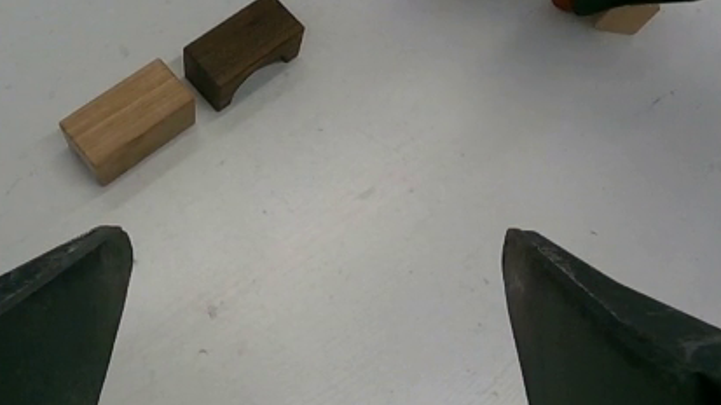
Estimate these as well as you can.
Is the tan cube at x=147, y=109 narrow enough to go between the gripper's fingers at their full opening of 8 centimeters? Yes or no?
Yes
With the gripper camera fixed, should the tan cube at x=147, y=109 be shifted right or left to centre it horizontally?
Right
